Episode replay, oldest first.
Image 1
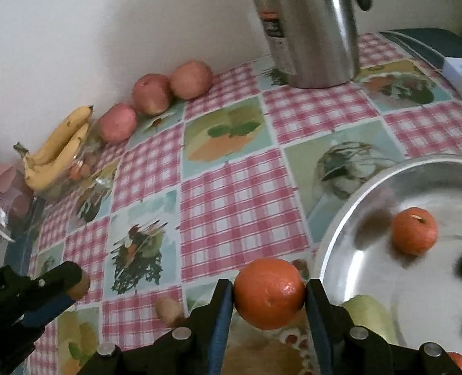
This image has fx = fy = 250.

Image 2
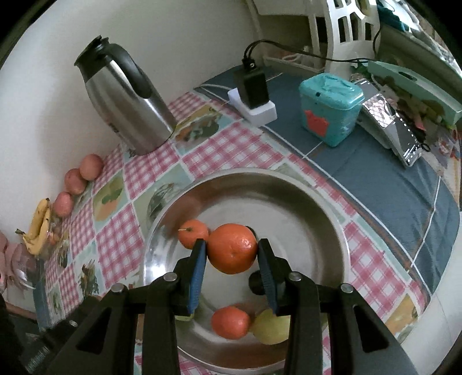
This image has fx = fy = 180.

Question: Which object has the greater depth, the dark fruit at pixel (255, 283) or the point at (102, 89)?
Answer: The point at (102, 89)

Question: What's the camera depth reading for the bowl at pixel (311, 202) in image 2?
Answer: 17.1 centimetres

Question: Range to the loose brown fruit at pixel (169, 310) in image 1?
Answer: 19.1 centimetres

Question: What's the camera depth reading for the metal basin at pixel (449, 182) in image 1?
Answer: 15.1 centimetres

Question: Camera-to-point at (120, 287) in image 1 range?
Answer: 25.1 centimetres

